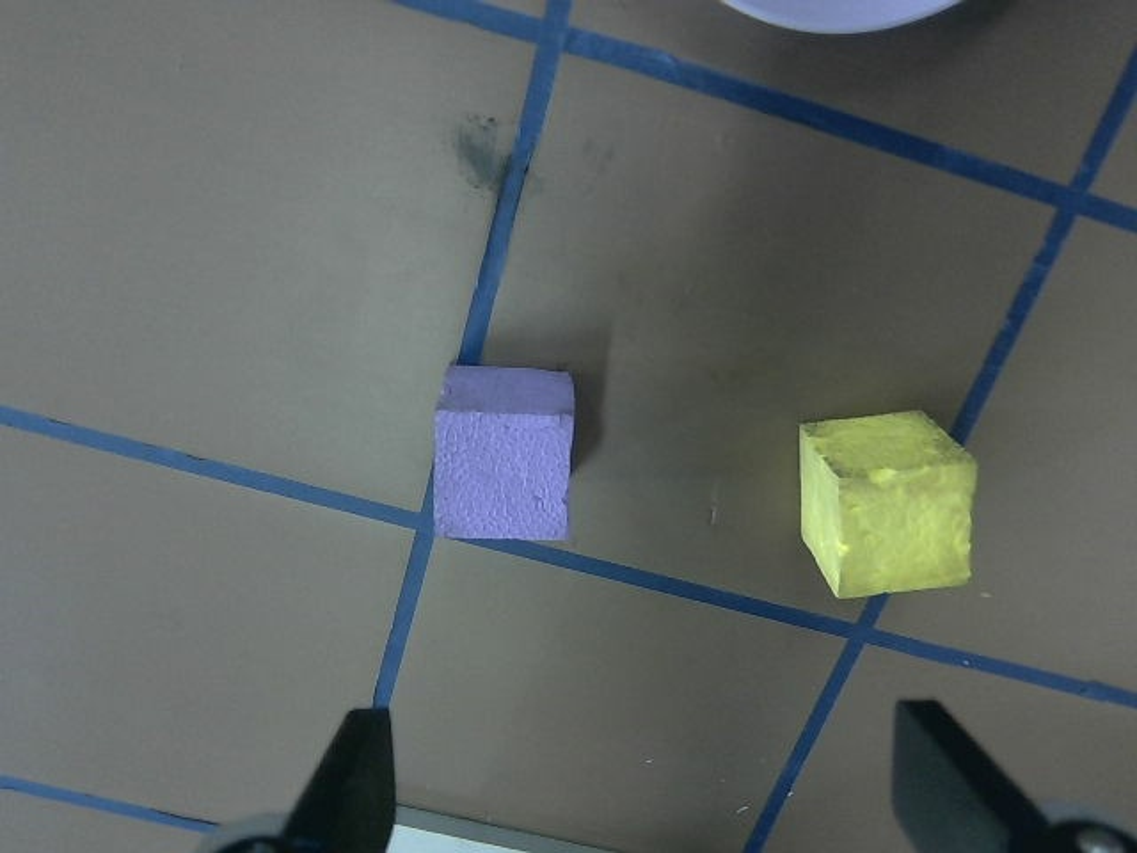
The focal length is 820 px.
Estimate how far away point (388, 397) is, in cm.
39.6
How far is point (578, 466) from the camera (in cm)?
40.9
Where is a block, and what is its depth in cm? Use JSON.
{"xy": [885, 478], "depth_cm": 34.8}
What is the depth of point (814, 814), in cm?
49.3
